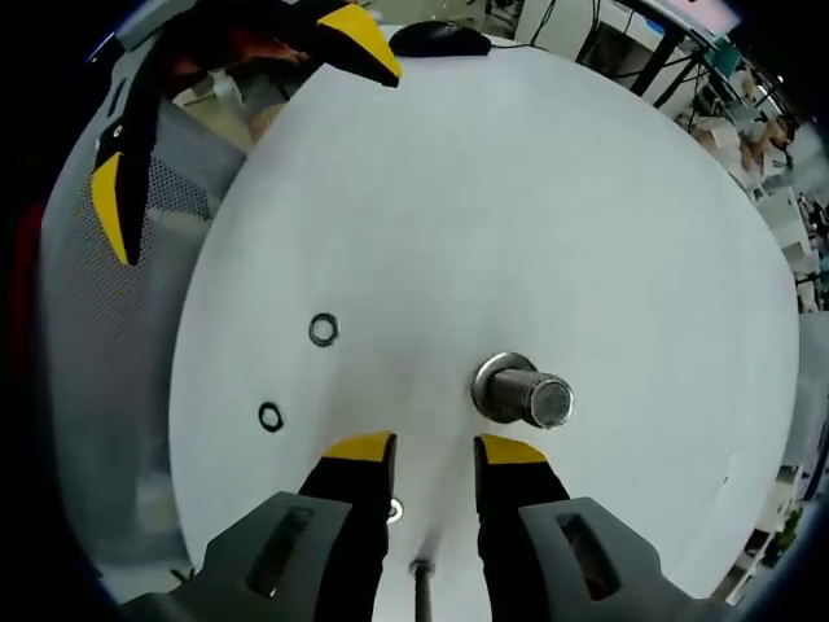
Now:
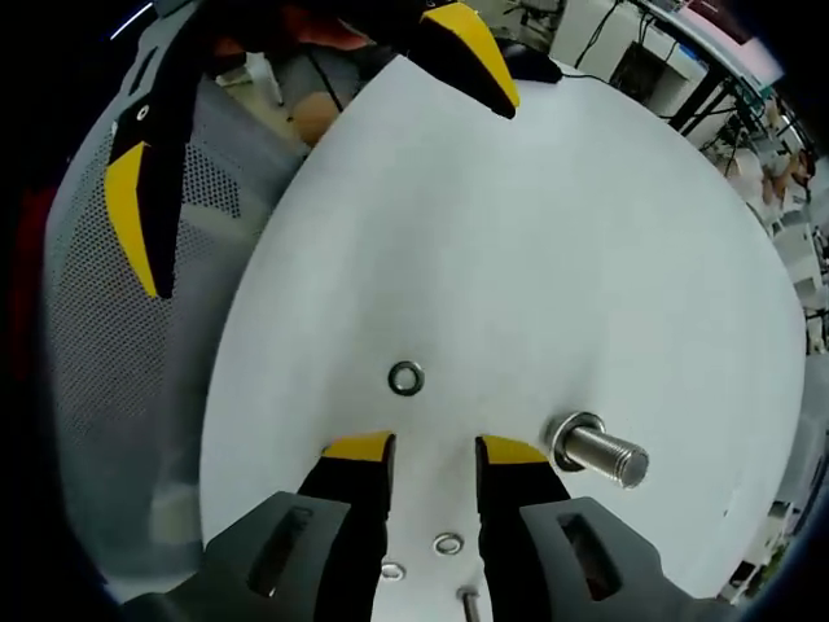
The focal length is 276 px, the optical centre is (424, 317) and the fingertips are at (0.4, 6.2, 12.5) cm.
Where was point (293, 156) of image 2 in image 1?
[239, 155]
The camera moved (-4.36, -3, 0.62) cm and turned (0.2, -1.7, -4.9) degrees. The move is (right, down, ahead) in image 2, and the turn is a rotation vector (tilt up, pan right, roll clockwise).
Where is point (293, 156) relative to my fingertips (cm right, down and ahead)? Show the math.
Match in image 1: (239, 155)
Lens distortion: too large to triangulate
Depth ≈ 16.8 cm
Right of the camera ≈ -10.1 cm
Down from the camera ≈ -12.4 cm
From the fingertips = (right, down, depth) - fingertips = (-10.1, -12.4, 16.8) - (0.4, 6.2, 12.5) = (-10.5, -18.6, 4.3) cm
Between the fingers? no
